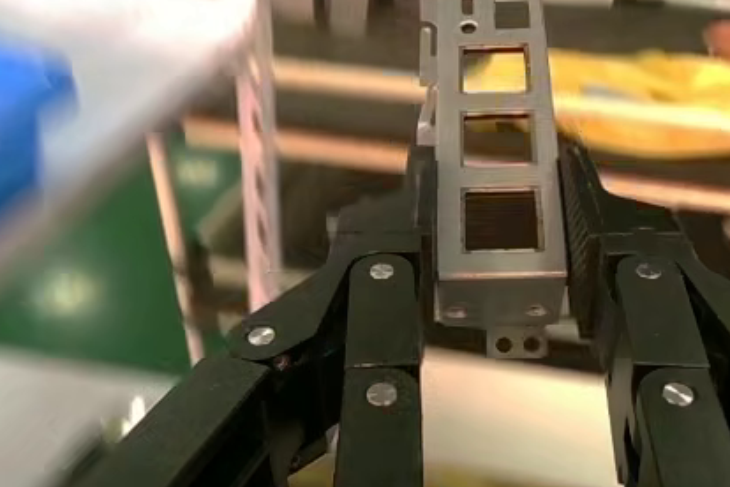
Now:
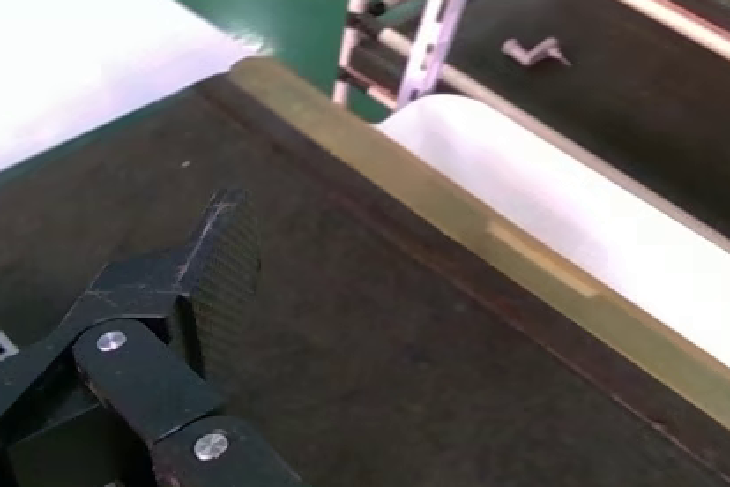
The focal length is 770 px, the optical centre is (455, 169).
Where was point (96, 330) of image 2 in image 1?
on the gripper
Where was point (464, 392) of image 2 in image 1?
out of view
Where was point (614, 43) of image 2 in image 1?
hidden
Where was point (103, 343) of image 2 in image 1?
on the gripper
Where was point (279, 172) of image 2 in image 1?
out of view
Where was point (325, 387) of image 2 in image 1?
out of view
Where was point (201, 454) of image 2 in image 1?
on the gripper
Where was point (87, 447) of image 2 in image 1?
on the gripper
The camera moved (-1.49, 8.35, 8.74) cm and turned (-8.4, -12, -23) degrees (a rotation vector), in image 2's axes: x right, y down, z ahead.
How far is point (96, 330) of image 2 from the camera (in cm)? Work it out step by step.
Same point in image 1: it moves with the camera, so can't triangulate
Estimated depth ≈ 10.8 cm
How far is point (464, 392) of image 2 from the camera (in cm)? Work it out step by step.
Same point in image 1: out of view, so can't triangulate
Estimated depth ≈ 39.6 cm
